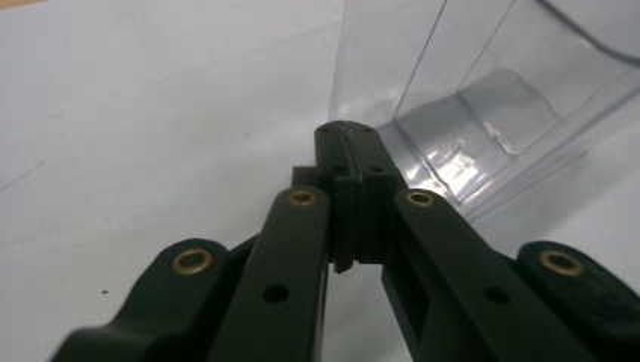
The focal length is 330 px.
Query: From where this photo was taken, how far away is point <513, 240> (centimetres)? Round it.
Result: 14
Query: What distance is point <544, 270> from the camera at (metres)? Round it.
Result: 0.06
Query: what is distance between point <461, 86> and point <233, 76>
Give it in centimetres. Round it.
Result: 12
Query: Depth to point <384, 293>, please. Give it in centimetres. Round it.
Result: 12
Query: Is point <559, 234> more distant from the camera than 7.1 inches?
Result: No
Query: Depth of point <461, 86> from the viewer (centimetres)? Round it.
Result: 18
